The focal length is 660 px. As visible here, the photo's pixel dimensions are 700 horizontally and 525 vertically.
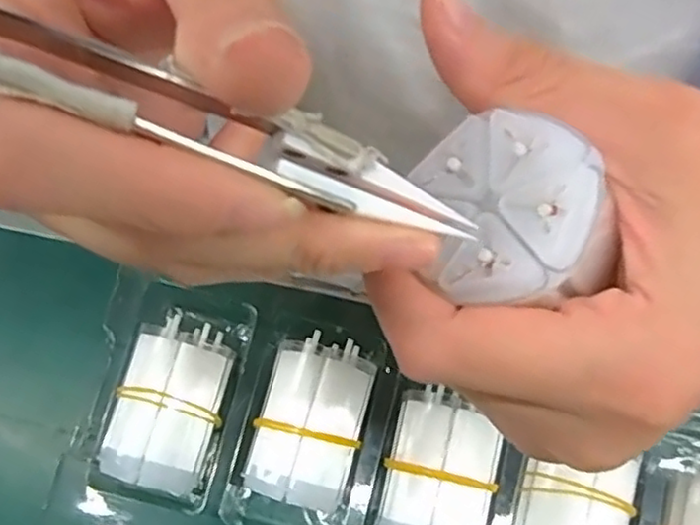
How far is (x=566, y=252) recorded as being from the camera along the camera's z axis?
0.127 metres

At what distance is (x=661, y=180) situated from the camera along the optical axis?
14.1 centimetres

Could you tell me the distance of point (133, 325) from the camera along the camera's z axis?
254 millimetres

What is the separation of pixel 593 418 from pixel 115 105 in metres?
0.105

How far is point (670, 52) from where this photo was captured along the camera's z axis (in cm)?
19.0

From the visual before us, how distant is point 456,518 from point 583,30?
0.517 feet

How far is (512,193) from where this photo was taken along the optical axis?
133mm

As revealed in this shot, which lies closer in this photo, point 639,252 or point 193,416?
point 639,252

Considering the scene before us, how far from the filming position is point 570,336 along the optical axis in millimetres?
127

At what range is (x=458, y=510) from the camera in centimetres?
23.2

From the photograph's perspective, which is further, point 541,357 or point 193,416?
point 193,416

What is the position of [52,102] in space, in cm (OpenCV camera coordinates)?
(-4.1, -2.2, 9.2)

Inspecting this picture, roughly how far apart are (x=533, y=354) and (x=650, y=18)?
0.105 meters

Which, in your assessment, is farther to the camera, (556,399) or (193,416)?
(193,416)

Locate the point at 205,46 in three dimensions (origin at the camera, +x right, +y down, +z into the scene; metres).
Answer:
(-0.020, -0.029, 0.095)

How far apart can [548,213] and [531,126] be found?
0.018 m

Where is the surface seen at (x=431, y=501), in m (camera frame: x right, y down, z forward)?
(0.029, 0.086, 0.232)

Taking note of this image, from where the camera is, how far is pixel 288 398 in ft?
0.796

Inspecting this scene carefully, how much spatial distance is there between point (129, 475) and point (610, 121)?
0.610 ft

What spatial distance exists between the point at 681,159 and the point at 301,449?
0.494ft

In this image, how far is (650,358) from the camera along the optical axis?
123mm
